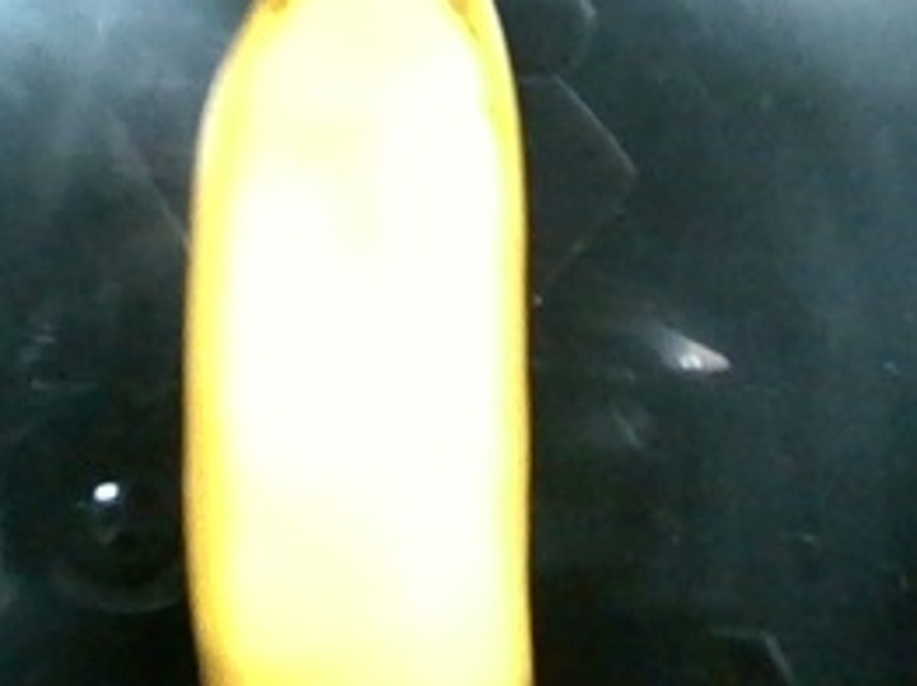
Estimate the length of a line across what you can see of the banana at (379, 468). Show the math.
True size ≈ 3.6 cm
Opposite edges: (184, 504), (528, 442)
Size in pixels = √((528 - 184)² + (504 - 442)²) = 350 px
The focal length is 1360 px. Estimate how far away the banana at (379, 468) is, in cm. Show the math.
Distance from the camera = focal length · true size / size in pixels = 1360 · 3.6 / 350 = 14.0 cm
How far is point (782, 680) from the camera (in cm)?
13.7
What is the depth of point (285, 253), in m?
0.132
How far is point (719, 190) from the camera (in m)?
0.167
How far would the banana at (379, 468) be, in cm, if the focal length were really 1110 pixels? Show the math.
Distance from the camera = focal length · true size / size in pixels = 1110 · 3.6 / 350 = 11.4 cm
